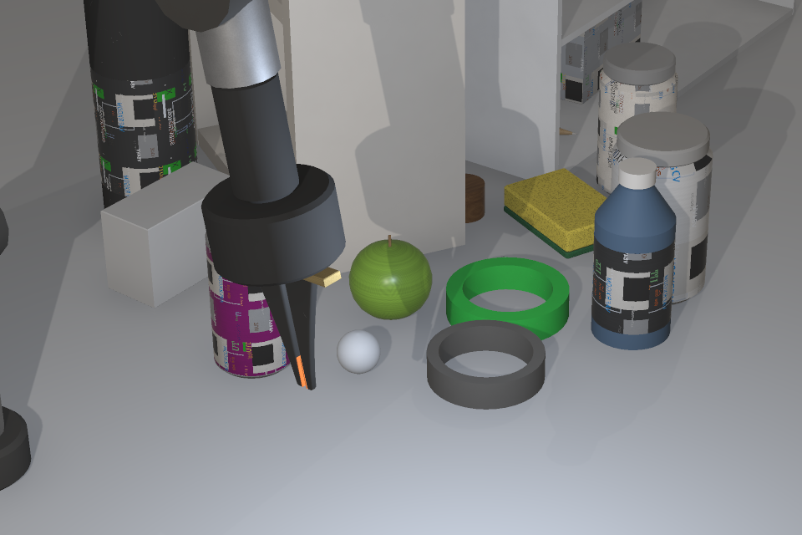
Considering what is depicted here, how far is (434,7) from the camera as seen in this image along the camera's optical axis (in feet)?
5.83

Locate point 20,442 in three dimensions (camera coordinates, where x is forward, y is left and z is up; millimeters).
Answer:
(1596, 284, -131)

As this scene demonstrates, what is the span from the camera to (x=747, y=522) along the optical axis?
5.081 ft

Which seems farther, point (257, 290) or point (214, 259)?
point (257, 290)

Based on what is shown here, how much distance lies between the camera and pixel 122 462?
1.63 meters

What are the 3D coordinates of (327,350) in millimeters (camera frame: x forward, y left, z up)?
(1757, 61, -68)

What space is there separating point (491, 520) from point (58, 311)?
46.7 centimetres

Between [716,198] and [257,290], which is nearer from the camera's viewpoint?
[257,290]

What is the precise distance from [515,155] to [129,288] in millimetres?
401

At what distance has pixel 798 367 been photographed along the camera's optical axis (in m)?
1.72

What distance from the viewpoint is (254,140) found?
1292 mm

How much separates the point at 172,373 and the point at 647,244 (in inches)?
15.60

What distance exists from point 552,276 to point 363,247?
6.75 inches

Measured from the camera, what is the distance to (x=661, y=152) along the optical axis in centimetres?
173.3

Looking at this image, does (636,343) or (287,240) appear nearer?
(287,240)

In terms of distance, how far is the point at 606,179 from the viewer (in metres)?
1.97

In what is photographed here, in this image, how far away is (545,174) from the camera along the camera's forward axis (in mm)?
1959
